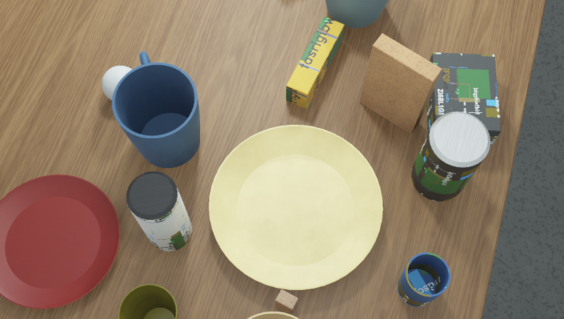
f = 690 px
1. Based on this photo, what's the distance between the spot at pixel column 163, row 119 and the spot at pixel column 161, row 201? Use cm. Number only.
20.5
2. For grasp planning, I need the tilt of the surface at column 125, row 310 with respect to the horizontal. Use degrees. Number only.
83
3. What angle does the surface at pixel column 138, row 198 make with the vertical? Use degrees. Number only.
90
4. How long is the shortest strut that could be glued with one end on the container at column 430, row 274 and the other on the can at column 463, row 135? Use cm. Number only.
8.6
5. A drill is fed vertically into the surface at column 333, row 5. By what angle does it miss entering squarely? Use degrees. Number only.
80
